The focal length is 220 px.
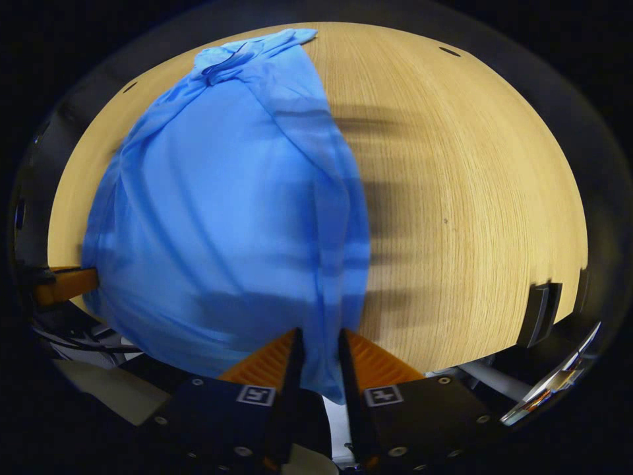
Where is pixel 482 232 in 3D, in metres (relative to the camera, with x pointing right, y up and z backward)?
(0.132, 0.006, -0.131)

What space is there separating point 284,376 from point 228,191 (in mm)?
139

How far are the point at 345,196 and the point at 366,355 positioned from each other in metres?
0.111

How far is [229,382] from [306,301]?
7.8 cm

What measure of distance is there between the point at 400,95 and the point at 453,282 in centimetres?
20.4

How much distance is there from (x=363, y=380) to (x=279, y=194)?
135 mm

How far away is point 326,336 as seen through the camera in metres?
0.126

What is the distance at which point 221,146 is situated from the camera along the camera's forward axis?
149 mm

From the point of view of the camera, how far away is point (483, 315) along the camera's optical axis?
0.395 feet

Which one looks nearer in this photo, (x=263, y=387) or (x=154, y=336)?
(x=263, y=387)

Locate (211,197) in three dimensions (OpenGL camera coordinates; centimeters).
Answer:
(-7.9, 3.4, -14.3)

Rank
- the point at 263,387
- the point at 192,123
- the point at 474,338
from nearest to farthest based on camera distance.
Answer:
1. the point at 263,387
2. the point at 474,338
3. the point at 192,123

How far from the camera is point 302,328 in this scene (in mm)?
129

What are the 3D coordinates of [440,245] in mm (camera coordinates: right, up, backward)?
(89, -6, -132)

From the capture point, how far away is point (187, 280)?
0.136 meters

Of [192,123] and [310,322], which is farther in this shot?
[192,123]

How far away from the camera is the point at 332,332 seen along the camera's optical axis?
0.410ft

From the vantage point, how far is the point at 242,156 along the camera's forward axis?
0.147 meters

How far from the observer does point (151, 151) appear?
0.502ft

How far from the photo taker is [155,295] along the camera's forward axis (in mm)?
133

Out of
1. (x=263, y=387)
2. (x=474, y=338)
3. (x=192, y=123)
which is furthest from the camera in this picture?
(x=192, y=123)

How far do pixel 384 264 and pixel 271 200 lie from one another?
0.297ft

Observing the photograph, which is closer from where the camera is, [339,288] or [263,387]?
[263,387]
